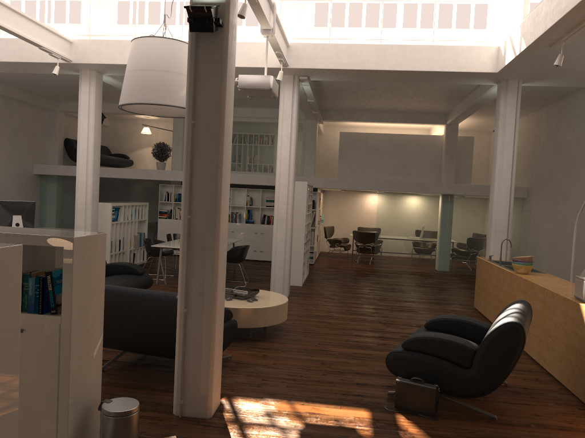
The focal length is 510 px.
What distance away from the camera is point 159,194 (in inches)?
703

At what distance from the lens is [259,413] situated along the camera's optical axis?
5.37m

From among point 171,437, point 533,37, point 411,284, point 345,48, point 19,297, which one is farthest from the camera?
point 411,284

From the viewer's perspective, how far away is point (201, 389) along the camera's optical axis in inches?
203

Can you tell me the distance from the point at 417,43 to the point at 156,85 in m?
6.22

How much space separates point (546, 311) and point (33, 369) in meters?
6.61

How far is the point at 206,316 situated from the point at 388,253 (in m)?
12.5

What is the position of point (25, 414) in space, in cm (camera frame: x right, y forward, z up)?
(-216, 410, -158)

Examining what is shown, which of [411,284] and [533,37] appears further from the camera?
[411,284]

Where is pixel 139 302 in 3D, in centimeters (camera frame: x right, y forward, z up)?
(-178, 589, -97)

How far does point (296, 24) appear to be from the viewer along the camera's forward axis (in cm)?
1150

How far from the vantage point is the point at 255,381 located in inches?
247

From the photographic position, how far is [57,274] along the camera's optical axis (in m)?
4.14

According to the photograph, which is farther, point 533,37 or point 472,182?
point 472,182

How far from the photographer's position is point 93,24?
39.5 ft

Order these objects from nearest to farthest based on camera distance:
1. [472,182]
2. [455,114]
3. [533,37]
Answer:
[533,37] < [455,114] < [472,182]

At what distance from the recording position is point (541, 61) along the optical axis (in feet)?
30.2

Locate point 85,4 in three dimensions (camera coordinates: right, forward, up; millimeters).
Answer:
(-4951, 12113, 5129)

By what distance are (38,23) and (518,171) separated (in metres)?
14.6

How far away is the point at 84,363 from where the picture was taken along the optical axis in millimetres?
4268

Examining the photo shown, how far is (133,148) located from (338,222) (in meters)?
9.60

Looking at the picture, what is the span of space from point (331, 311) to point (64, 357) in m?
6.87

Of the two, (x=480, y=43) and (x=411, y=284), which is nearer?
(x=480, y=43)
